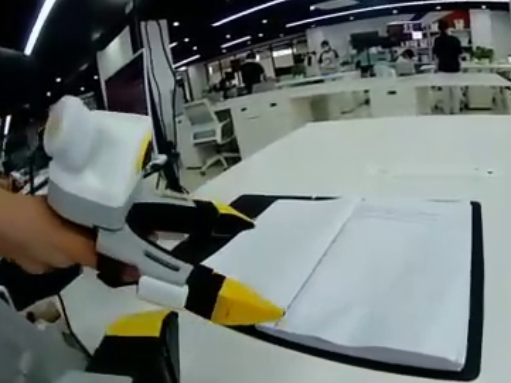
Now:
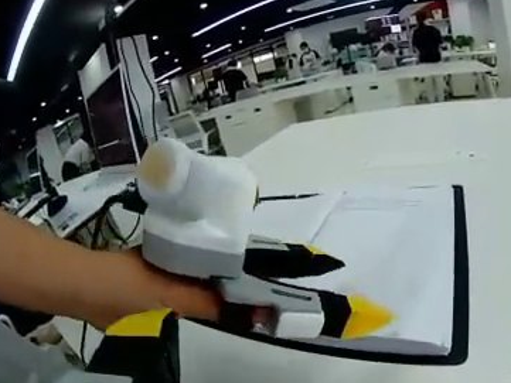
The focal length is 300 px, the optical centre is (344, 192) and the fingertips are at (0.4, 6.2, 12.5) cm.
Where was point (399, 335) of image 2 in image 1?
[413, 348]
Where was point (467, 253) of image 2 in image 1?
[483, 270]
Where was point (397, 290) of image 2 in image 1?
[413, 303]
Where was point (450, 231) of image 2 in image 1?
[467, 247]
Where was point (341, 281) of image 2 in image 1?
[358, 291]
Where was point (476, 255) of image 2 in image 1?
[491, 272]
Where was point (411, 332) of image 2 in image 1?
[425, 346]
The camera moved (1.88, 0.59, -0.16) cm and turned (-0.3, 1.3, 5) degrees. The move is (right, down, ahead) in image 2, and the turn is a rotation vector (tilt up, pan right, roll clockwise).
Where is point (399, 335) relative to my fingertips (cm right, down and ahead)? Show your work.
Match in image 1: (413, 348)
Lens distortion: too large to triangulate
Depth by eye ≈ 22.5 cm
Right of the camera ≈ 4.5 cm
Down from the camera ≈ 11.9 cm
Offset = (right, down, depth) - fingertips = (4.5, 11.9, 22.5) - (0.4, 6.2, 12.5) = (4.1, 5.7, 10.0) cm
Between the fingers? no
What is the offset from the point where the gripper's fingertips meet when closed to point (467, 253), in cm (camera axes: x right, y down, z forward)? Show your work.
Match in image 1: (483, 270)
Lens distortion: too large to triangulate
Depth by eye ≈ 31.8 cm
Right of the camera ≈ 14.1 cm
Down from the camera ≈ 7.1 cm
Offset = (right, down, depth) - fingertips = (14.1, 7.1, 31.8) - (0.4, 6.2, 12.5) = (13.7, 0.9, 19.3) cm
Between the fingers? no
